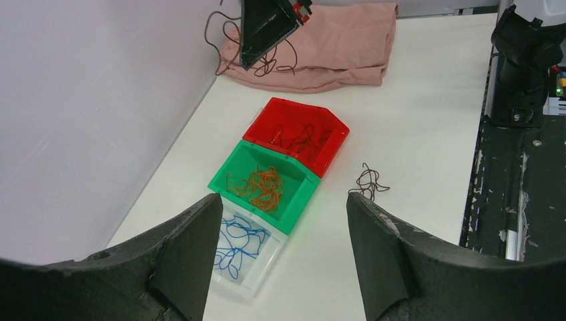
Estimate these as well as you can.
Determine the physical width of the adjoining green plastic bin @ (250, 155). Roughly 11.9 cm.
I need to know which is nearer the camera, the pink cloth @ (342, 41) or the adjoining green plastic bin @ (250, 155). The adjoining green plastic bin, I think.
